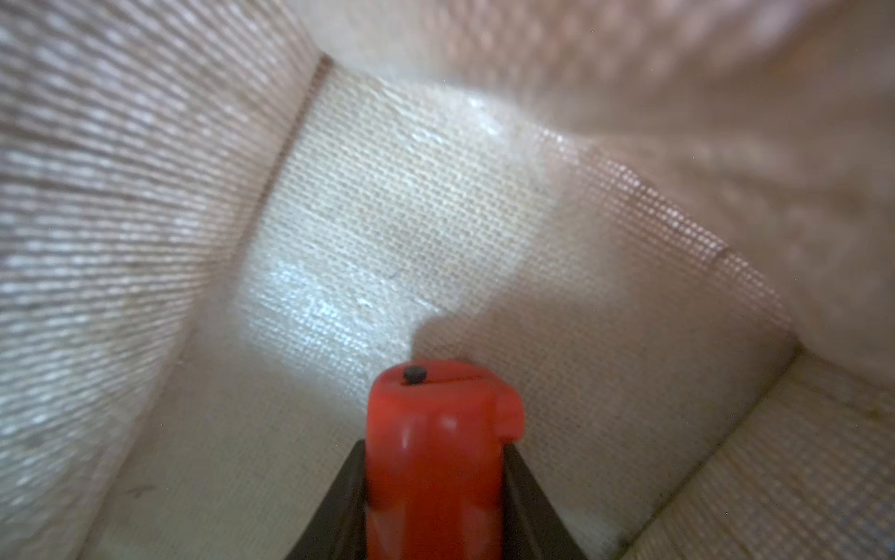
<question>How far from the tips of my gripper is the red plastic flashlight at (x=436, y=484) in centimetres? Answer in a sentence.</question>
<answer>It measures 3 centimeters.</answer>
